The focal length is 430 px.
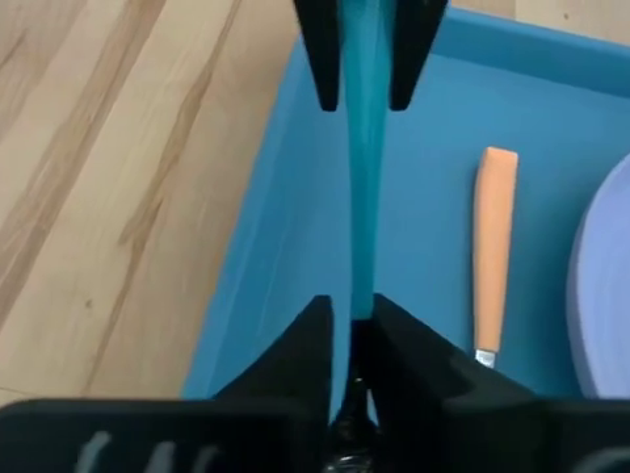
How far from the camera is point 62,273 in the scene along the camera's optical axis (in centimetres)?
18.7

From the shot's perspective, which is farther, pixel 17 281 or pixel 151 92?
pixel 151 92

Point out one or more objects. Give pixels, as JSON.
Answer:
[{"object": "handle", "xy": [358, 225]}]

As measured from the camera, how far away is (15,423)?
34 mm

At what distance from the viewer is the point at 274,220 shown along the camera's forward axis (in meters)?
0.197

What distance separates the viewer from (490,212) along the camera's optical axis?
210 millimetres

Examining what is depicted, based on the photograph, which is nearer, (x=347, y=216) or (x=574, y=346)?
(x=574, y=346)

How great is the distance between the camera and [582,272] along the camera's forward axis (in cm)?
18.0

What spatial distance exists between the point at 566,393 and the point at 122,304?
0.198 meters

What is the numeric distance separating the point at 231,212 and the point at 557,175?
0.577 ft

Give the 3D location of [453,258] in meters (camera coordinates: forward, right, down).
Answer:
(0.208, 0.067, 0.010)

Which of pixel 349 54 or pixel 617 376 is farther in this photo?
pixel 617 376

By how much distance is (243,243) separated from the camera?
178 millimetres

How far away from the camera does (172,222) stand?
0.664ft

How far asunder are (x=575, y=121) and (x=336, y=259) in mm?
169

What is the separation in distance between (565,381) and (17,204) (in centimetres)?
26.5

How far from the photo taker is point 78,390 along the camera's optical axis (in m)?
0.168

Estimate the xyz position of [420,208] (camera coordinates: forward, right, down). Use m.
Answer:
(0.218, 0.053, -0.014)
